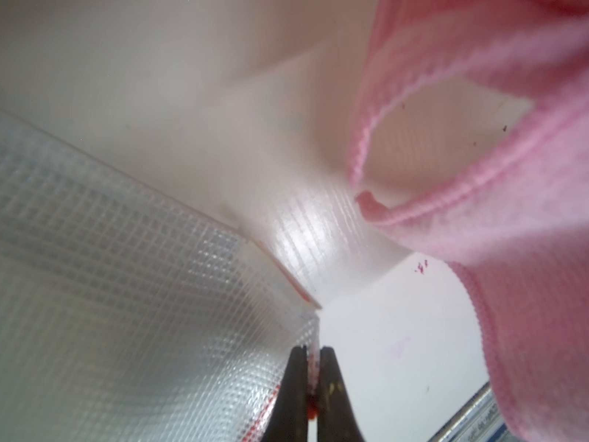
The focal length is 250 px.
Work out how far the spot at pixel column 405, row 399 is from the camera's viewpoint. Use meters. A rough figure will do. Depth: 0.15 m.
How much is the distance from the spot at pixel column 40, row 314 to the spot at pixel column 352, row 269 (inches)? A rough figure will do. Just about 4 in.
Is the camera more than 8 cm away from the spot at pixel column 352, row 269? Yes
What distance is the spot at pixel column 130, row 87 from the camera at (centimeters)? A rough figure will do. 7 cm from the camera.
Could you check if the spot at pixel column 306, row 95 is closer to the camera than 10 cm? Yes
